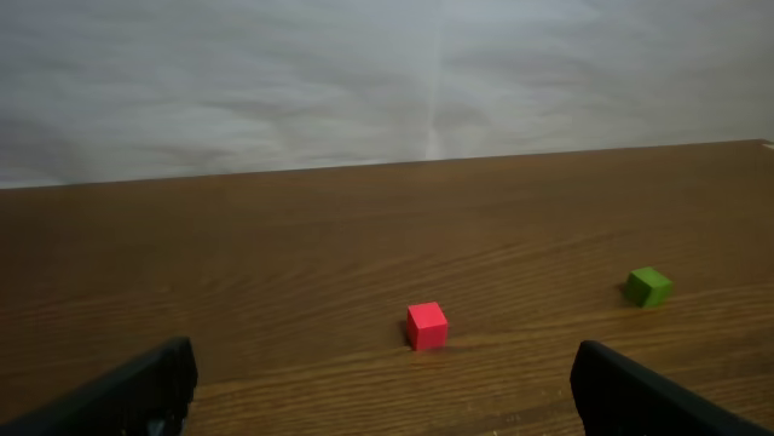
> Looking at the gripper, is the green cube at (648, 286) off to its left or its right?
right
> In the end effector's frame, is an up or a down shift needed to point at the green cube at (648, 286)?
down
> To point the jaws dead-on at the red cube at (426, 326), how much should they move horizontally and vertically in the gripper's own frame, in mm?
27 to the right, then 140 down
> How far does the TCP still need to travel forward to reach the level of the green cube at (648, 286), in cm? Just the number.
24.4
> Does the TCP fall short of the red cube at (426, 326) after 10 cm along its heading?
yes
